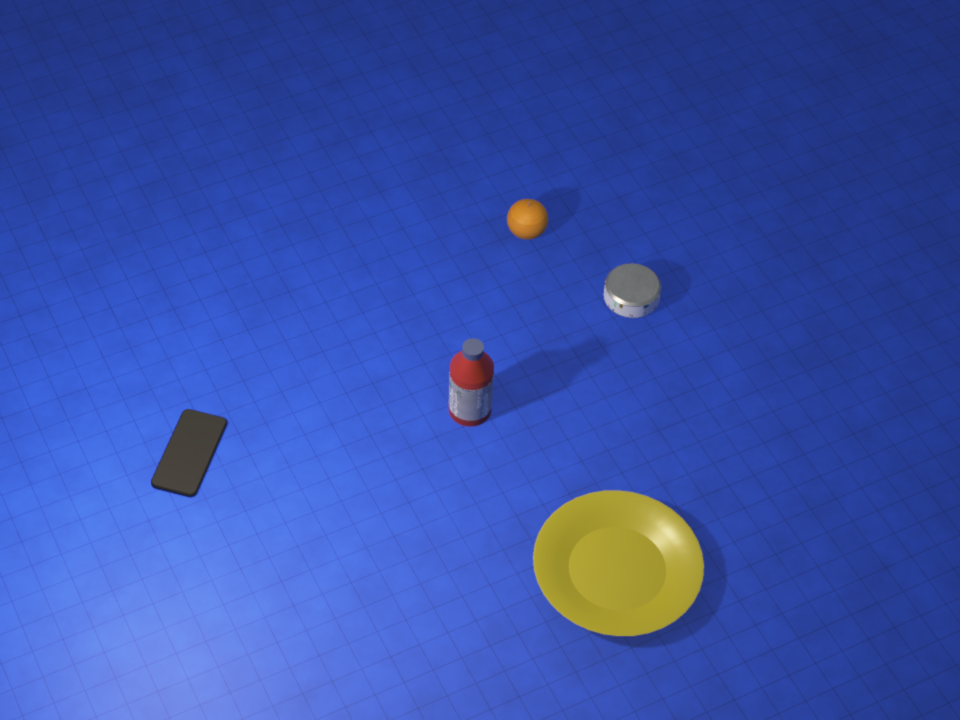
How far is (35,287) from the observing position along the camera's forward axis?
9.905 feet

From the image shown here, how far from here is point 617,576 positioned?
107.77 inches

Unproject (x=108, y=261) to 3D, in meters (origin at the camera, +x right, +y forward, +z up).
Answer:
(-0.567, 3.055, 0.150)

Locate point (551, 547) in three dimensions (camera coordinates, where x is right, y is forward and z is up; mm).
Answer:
(98, 2751, -257)

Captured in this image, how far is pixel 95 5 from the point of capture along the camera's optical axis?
340.0cm

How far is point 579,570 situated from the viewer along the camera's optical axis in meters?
2.741

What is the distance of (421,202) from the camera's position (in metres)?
3.150

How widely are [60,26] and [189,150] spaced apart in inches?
14.50

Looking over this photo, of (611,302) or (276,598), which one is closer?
(276,598)

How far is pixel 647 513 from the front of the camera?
9.153 ft

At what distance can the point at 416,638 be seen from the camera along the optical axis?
2672 millimetres

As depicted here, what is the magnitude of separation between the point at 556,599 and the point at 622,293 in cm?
53.5

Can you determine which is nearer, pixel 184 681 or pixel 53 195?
pixel 184 681

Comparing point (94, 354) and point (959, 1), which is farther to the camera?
point (959, 1)

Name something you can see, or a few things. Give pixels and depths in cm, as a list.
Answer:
- bottle (471, 384): 280.8 cm
- phone (189, 453): 283.3 cm

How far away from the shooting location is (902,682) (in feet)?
8.715

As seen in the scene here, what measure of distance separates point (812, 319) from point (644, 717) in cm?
73.3

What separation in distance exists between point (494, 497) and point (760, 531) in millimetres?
374
